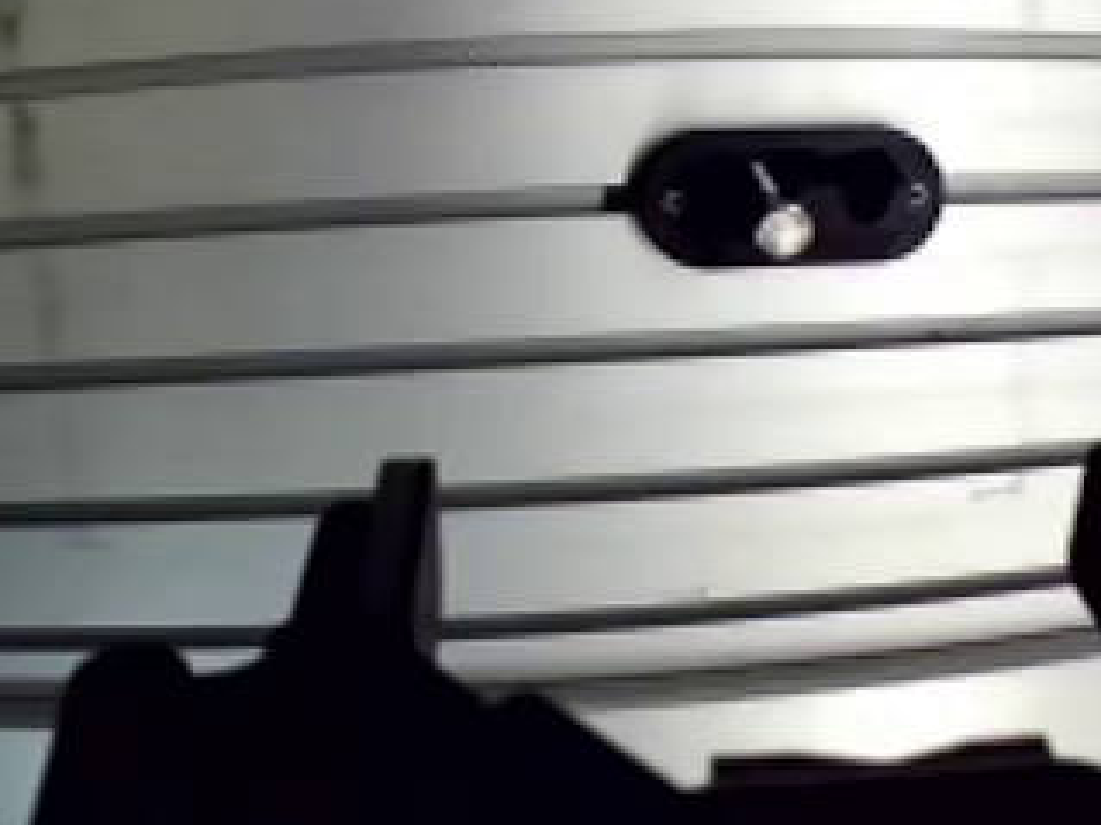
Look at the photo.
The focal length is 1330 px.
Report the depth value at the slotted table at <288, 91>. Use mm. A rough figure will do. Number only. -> 418
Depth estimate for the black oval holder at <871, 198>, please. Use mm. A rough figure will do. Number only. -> 422
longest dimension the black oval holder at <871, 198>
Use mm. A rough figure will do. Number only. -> 112
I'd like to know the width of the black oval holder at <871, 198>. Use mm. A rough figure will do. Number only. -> 44
